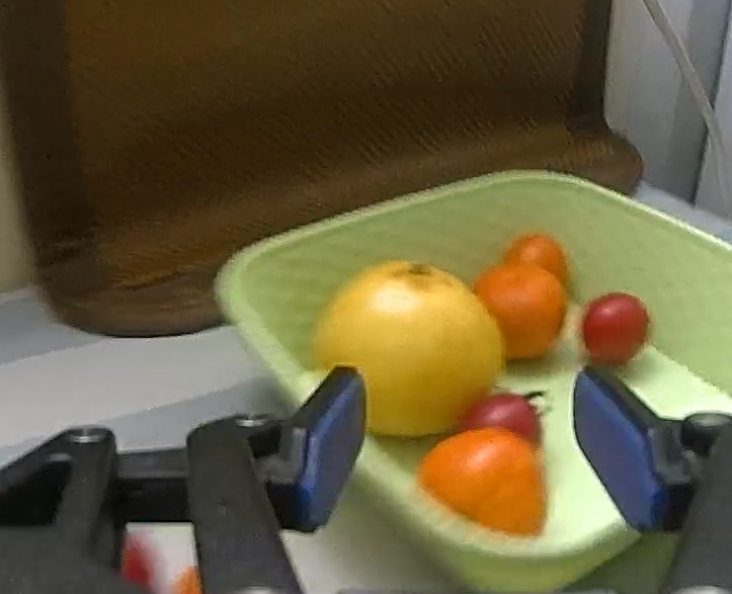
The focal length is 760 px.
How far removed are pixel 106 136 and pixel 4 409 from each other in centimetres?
13.4

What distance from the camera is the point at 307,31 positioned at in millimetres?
354

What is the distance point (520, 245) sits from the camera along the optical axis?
31.7cm

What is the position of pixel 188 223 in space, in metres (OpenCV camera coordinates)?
(-0.090, -0.035, 0.372)

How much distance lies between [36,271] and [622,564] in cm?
29.6

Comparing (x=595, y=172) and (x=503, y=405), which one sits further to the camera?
(x=595, y=172)

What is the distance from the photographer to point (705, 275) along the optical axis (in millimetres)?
272

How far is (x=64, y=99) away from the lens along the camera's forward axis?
1.030 feet

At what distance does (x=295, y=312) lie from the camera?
27.8 cm

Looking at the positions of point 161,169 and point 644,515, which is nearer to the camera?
point 644,515

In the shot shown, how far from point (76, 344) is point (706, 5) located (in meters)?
0.426

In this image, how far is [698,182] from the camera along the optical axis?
48.7 centimetres

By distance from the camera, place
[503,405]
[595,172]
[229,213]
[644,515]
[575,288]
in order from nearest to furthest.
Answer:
1. [644,515]
2. [503,405]
3. [575,288]
4. [229,213]
5. [595,172]

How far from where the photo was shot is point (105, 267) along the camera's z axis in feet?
1.161

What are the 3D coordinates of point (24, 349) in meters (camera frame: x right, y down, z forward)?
(-0.153, 0.027, 0.314)

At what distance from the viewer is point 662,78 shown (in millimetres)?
477

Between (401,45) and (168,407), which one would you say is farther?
(401,45)

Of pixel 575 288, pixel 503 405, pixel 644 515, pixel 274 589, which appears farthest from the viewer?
pixel 575 288

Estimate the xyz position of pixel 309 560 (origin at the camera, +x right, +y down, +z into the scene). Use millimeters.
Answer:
(-19, 80, 221)

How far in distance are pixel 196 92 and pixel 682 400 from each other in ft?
0.833

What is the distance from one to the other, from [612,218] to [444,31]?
0.508 feet

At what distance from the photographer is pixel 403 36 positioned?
38.2 cm

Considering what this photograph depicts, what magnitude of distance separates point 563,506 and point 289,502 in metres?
0.155
